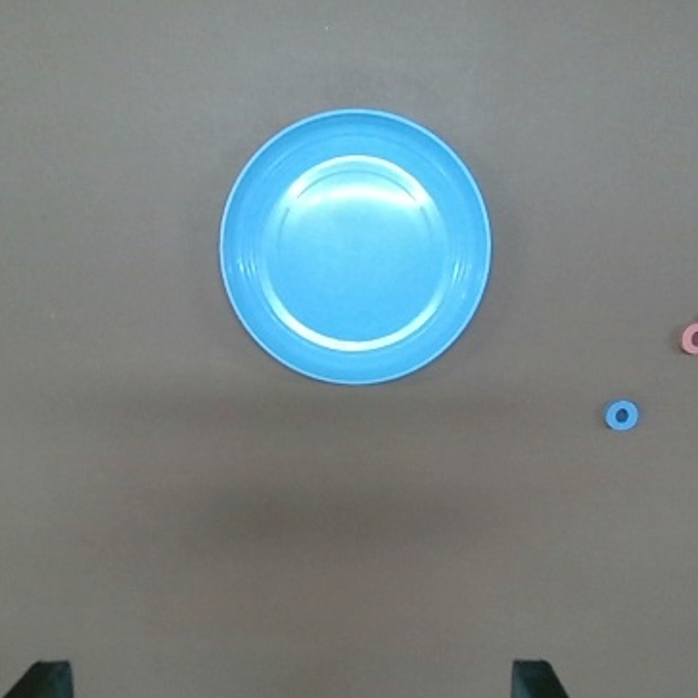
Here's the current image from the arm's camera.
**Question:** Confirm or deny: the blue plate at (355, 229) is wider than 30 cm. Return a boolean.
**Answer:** false

